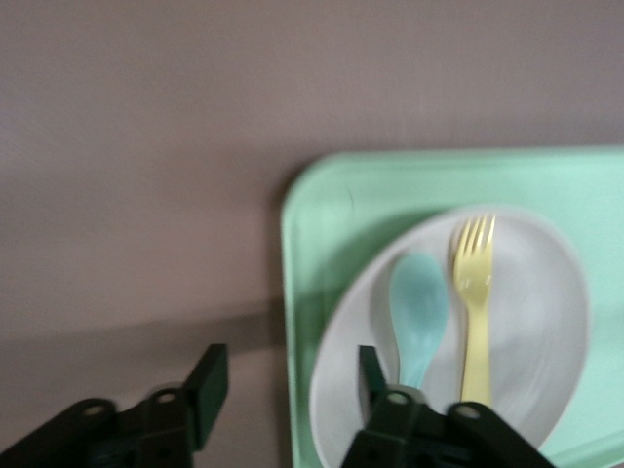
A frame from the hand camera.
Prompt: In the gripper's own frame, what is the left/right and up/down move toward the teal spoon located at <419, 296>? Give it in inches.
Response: It's 2.7 inches right and 1.0 inches up in the gripper's frame.

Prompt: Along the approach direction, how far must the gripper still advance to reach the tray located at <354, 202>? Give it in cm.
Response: 4.3 centimeters from the fingertips.

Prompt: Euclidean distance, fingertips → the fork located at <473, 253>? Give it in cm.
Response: That's about 12.9 centimeters.

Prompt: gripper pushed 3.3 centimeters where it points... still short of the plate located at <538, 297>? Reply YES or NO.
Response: YES

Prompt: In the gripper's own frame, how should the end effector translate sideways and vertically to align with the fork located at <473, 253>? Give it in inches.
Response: Aligning the claw with the fork located at <473, 253> in the gripper's frame takes 4.0 inches right and 1.9 inches up.

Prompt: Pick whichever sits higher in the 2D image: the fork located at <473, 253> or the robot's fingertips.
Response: The fork located at <473, 253> is higher in the 2D image.

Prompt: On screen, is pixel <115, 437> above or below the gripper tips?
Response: In the photo, pixel <115, 437> is below the gripper tips.

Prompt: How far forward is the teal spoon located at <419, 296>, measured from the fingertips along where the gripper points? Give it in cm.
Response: 5.1 centimeters from the fingertips.

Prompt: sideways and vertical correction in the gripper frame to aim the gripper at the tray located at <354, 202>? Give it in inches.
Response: The alignment correction needed for the tray located at <354, 202> in the gripper frame is 1.2 inches right and 3.1 inches up.

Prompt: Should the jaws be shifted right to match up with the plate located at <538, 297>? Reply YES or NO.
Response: YES

